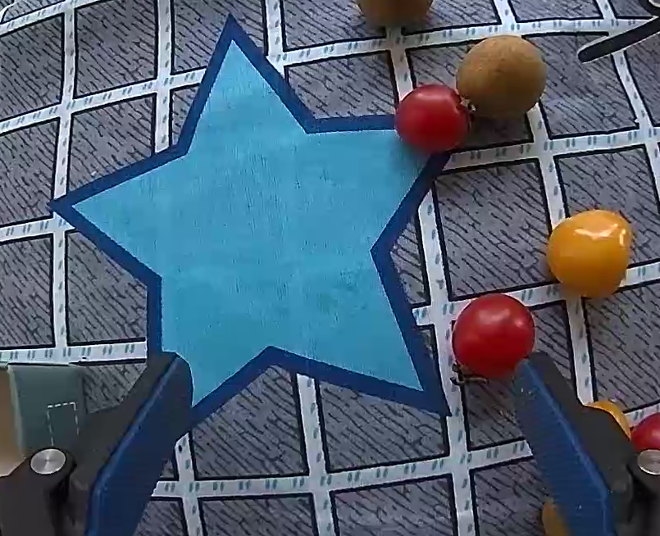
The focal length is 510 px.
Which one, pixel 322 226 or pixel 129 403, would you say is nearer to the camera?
pixel 129 403

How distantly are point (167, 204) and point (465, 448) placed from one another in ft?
0.375

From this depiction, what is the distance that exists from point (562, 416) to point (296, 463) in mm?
79

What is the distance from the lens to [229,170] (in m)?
0.151

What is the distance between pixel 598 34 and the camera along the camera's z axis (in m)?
0.145

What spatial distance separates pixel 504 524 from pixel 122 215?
0.492 ft

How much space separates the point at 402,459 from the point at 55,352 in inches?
4.46

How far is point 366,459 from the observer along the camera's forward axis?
0.135m

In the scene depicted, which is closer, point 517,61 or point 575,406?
point 575,406

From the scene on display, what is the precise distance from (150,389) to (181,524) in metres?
0.069

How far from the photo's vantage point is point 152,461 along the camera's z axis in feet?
0.294

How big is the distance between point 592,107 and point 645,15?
2.00 inches

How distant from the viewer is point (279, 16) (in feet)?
0.517

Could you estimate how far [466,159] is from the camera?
0.145 m

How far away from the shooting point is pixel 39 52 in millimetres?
161

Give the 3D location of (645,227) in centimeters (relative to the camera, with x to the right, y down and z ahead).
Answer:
(9.9, -1.1, 13.6)

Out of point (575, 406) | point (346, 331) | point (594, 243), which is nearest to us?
point (575, 406)

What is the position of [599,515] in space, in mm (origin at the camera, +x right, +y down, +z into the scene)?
(41, 40, 64)

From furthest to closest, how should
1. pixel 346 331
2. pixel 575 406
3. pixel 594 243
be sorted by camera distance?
pixel 346 331
pixel 594 243
pixel 575 406

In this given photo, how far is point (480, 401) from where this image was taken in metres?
0.134

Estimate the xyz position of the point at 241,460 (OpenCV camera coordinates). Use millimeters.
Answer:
(-26, 56, 138)

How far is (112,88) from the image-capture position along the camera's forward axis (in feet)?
0.524

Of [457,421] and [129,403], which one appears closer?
[129,403]
